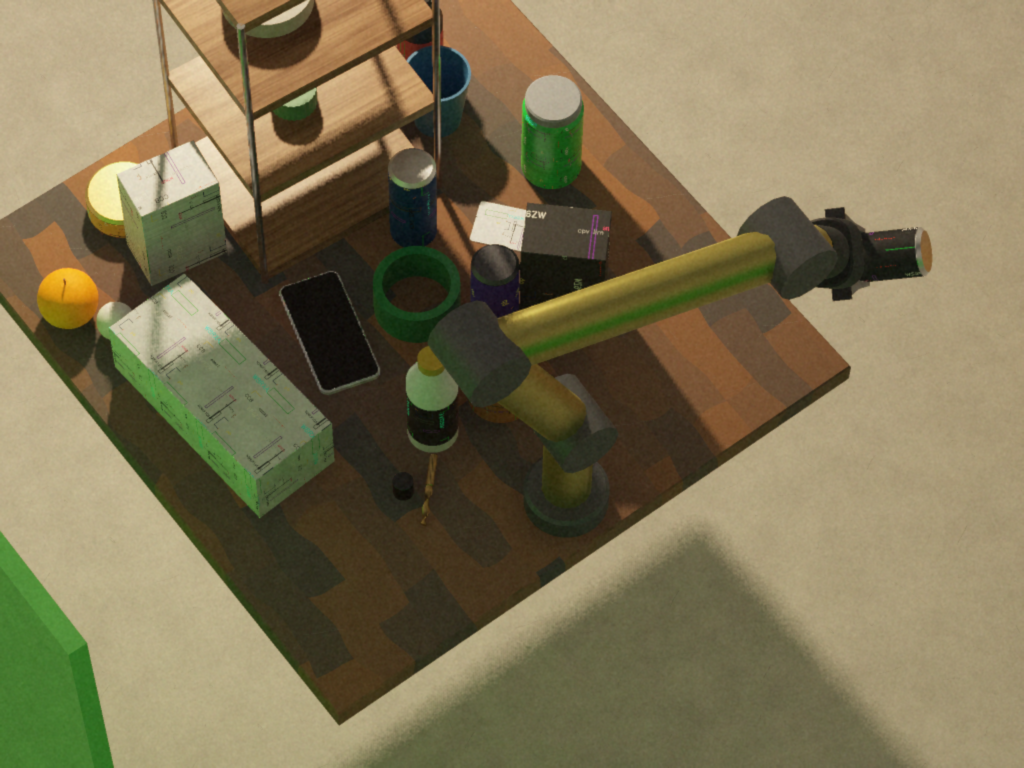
Q: How far apart are the jar at (x=552, y=132) and the surface at (x=209, y=599) in real space, point to point, in metres?
A: 1.07 meters
Q: Tell me how far into the scene the can at (x=496, y=279) sits, measured from the camera. Report lengths in metres.
A: 3.82 meters or so.
Q: What's the depth of the jar at (x=552, y=132) in this frame, in metres?
A: 3.93 meters, roughly.
Q: If you measured straight from the box at (x=222, y=395) to the surface at (x=235, y=369) with a ruler, what would you get, in metres?
A: Roughly 0.03 meters.
Q: Estimate the distance from the camera to the box at (x=222, y=395). Report lengths in metres.
A: Depth: 3.80 meters.
Q: Of the two, the surface at (x=360, y=325) and the surface at (x=209, y=599), which is closest to the camera?
A: Looks like the surface at (x=360, y=325).
Q: depth from camera for the surface at (x=235, y=369)
Report lengths in metres.
A: 3.82 meters or so.
